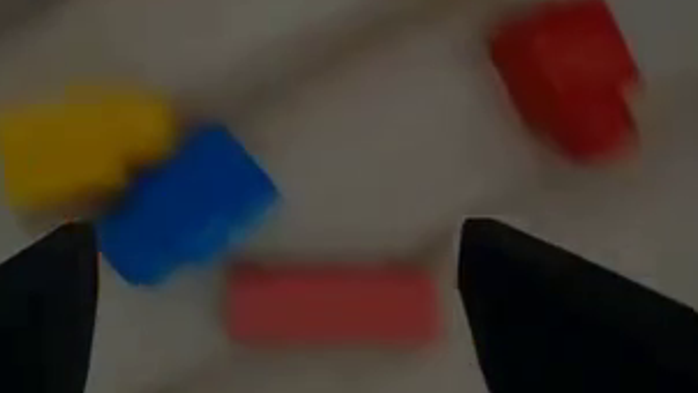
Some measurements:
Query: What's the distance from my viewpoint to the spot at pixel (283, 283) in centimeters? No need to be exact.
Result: Somewhere near 27 cm.
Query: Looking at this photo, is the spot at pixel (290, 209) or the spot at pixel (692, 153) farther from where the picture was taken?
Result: The spot at pixel (692, 153) is the more distant one.
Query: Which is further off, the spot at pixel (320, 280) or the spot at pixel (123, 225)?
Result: Probably the spot at pixel (320, 280).
